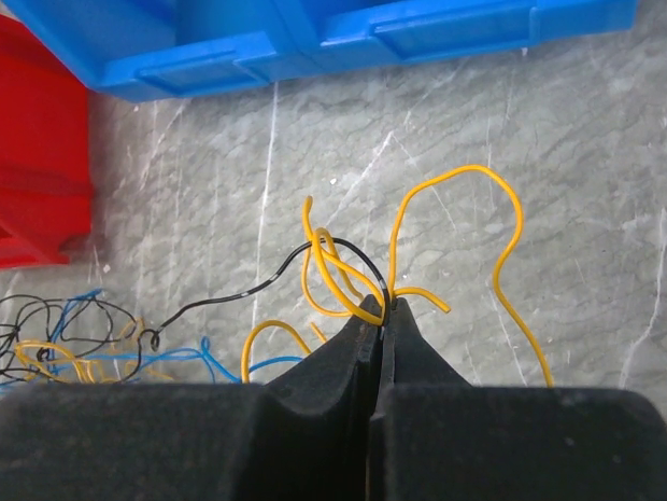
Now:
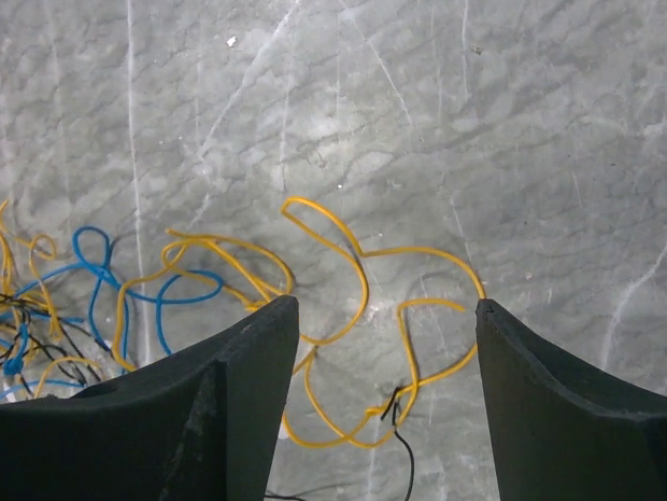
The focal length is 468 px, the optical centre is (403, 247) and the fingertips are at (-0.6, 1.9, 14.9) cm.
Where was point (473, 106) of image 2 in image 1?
[499, 215]
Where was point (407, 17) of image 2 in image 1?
[450, 160]
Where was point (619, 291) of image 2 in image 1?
[623, 350]
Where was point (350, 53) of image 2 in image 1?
[412, 184]
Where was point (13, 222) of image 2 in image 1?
[165, 312]
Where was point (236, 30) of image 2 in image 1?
[336, 174]
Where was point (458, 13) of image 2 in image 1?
[485, 156]
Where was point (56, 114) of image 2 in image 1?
[210, 234]
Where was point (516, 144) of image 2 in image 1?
[531, 240]
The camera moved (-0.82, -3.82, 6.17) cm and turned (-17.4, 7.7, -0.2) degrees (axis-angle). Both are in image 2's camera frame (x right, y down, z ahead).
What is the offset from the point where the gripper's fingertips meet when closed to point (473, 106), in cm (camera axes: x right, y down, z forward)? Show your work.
In image 1: (499, 215)
Lens distortion: small
With the camera's turn undone = (499, 215) rotated by (17.4, -7.7, 0.2) degrees = (439, 67)
Disparity in y = 67 - 106 = -39 px
Pixels from centre = 67 - 247 = -180 px
Depth = (focal length · move down - pixels from centre · move ahead) / disparity = (468 · (-3.82) - (-180) · 6.17) / (-39) = (-1787.76 - (-1110.6)) / (-39) = -677.16 / (-39) = 17.4 cm
Right of the camera = (x - centre x) · depth / focal length = (473 - 403) · 17.4 / 468 = 2.6 cm
Down from the camera = (y - centre y) · depth / focal length = (106 - 247) · 17.4 / 468 = -5.2 cm
From the fingertips = (right, down, depth) - fingertips = (2.6, -5.2, 17.4) - (-0.6, 1.9, 14.9) = (3.2, -7.1, 2.5) cm
Would closing now pinch that exact spot? no
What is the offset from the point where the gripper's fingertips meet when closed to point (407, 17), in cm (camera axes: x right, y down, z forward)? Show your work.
In image 1: (450, 160)
Lens distortion: small
With the camera's turn undone = (450, 160) rotated by (17.4, -7.7, 0.2) degrees = (389, 0)
Disparity in x = 389 - 407 = -18 px
Pixels from centre = 389 - 403 = -14 px
Depth = (focal length · move right - pixels from centre · move ahead) / disparity = (468 · (-0.82) - (-14) · 6.17) / (-18) = (-383.76 - (-86.38)) / (-18) = -297.38 / (-18) = 16.5 cm
Right of the camera = (x - centre x) · depth / focal length = (407 - 403) · 16.5 / 468 = 0.1 cm
Down from the camera = (y - centre y) · depth / focal length = (17 - 247) · 16.5 / 468 = -8.1 cm
From the fingertips = (right, down, depth) - fingertips = (0.1, -8.1, 16.5) - (-0.6, 1.9, 14.9) = (0.7, -10.0, 1.6) cm
Would closing now pinch that exact spot? no
